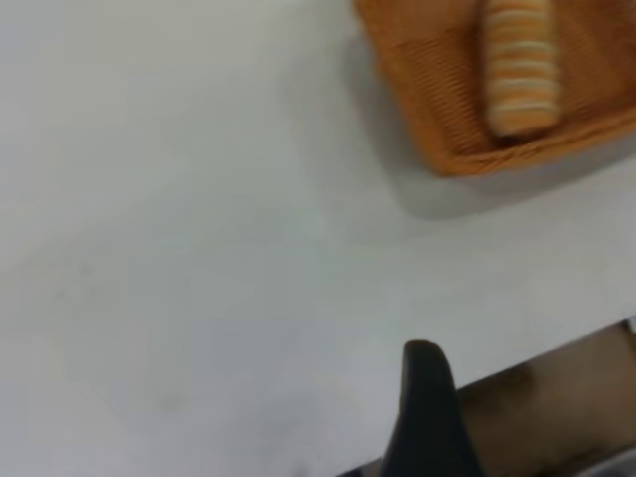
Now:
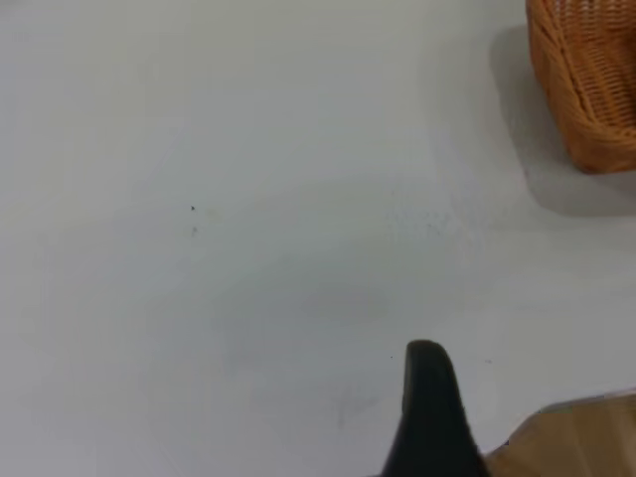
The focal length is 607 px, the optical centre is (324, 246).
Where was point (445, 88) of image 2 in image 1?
[306, 111]
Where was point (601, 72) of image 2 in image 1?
[442, 74]
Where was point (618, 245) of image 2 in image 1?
[480, 240]
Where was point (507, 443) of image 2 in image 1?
hidden
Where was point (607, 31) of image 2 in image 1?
[441, 31]
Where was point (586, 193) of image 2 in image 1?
[446, 195]
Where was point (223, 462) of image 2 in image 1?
out of view
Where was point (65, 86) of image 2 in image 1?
out of view
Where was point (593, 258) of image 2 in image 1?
[461, 256]
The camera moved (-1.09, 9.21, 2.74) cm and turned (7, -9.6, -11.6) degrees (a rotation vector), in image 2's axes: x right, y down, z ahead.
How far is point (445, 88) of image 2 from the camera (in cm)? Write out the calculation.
Same point in image 1: (306, 111)
Lens distortion: small
Corrected for the turn = (306, 111) rotated by (-7, 9.6, 11.6) degrees = (427, 195)
Disparity in y = 195 − 88 = 107 px
Pixels from centre = 195 − 246 = -51 px
Depth = (focal length × move down − pixels from centre × move ahead) / disparity = (607 × 9.21 − (-51) × 2.74) / 107 = (5590.47 − (-139.74)) / 107 = 5730.21 / 107 = 53.6 cm
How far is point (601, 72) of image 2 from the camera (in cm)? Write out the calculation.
Same point in image 1: (442, 74)
Lens distortion: small
Corrected for the turn = (442, 74) rotated by (-7, 9.6, 11.6) degrees = (573, 183)
Disparity in y = 183 − 72 = 111 px
Pixels from centre = 183 − 246 = -63 px
Depth = (focal length × move down − pixels from centre × move ahead) / disparity = (607 × 9.21 − (-63) × 2.74) / 111 = (5590.47 − (-172.62)) / 111 = 5763.09 / 111 = 51.9 cm
